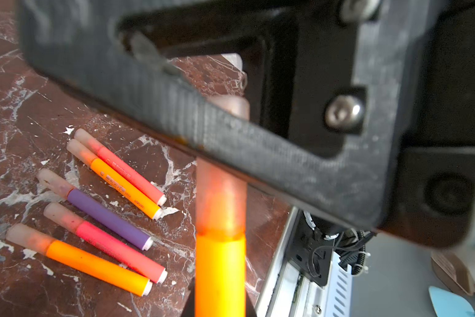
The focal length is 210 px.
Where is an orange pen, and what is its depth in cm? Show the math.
Position in the image: (220, 283)
Edge pixels: (195, 261), (245, 261)
Span in pixels = 245 − 195 = 50 px
Actual span ≈ 1.5 cm
Depth = focal length × actual span ÷ span in pixels = 210 × 1.5 ÷ 50 = 6.3 cm
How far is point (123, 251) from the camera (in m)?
0.212
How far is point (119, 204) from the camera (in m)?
0.245
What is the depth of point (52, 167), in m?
0.235
